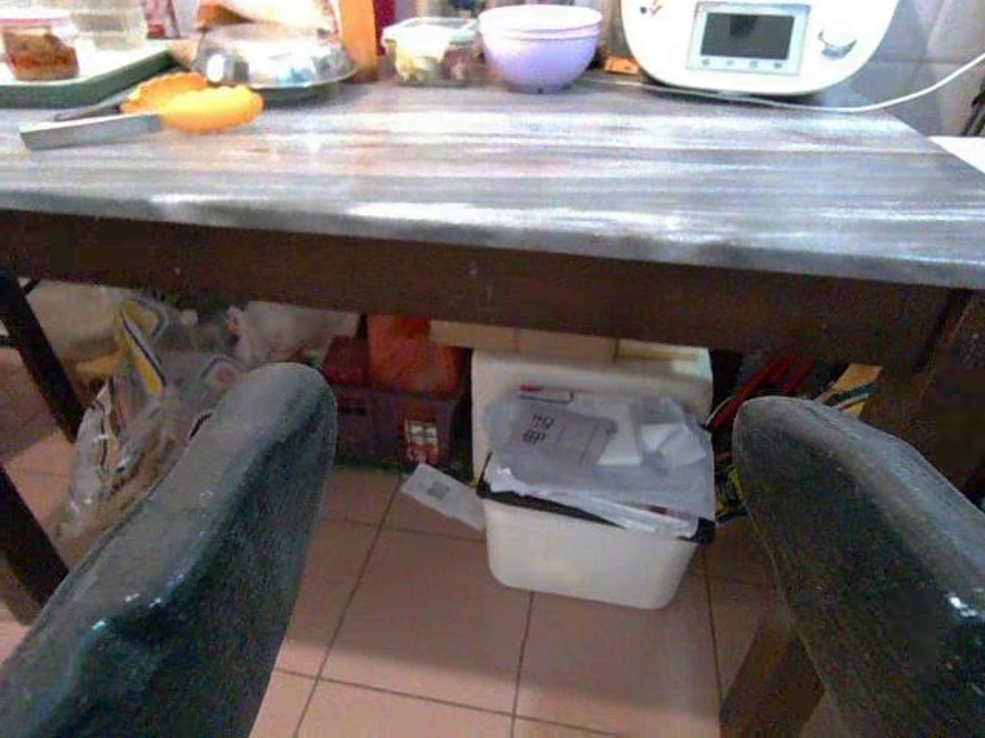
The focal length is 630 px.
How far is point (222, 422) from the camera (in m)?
0.078
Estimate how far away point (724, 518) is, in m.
1.060
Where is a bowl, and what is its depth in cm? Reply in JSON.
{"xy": [539, 46], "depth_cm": 68.6}
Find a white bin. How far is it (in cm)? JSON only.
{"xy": [542, 552], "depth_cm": 91.4}
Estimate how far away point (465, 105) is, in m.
0.668
